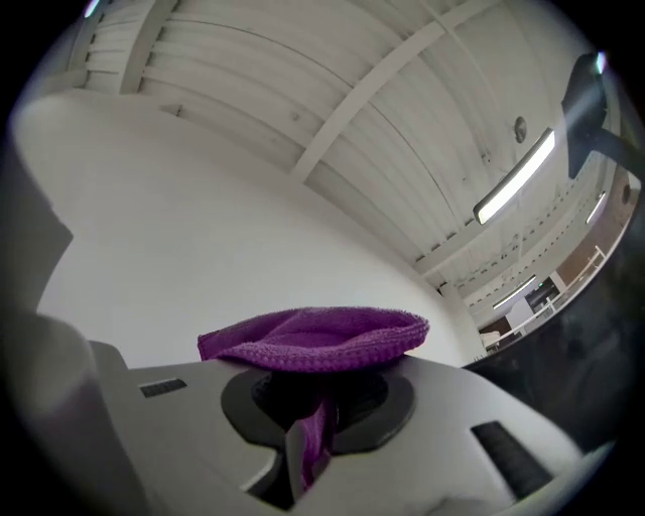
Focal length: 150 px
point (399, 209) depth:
1.36m
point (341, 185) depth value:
1.22m
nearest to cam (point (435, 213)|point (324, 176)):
point (324, 176)
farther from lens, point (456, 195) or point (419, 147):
point (456, 195)
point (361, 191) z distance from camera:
1.26m
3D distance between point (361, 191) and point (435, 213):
0.87m
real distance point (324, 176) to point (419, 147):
0.84m
